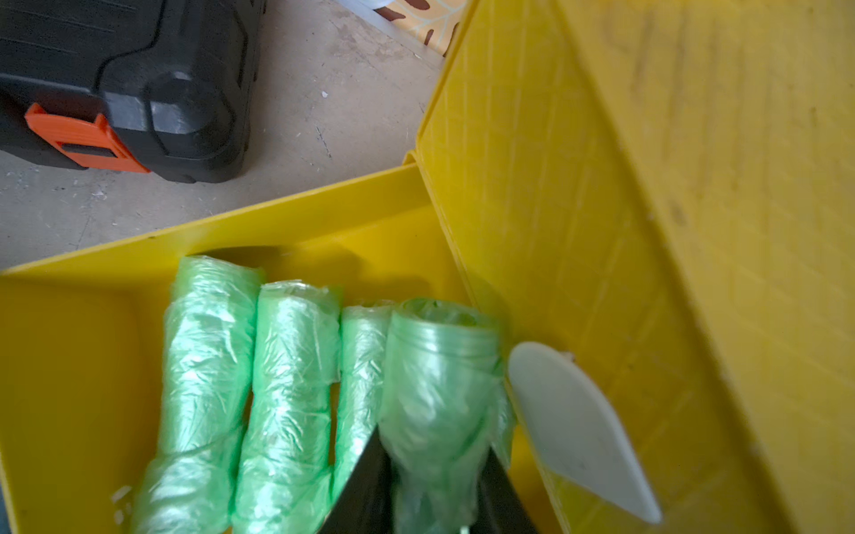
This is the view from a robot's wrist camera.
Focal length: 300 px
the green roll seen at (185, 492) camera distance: 112 mm
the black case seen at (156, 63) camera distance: 166 mm
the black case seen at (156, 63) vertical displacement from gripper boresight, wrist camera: 107 mm up
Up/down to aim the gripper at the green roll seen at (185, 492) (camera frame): down
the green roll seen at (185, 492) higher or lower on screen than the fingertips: lower
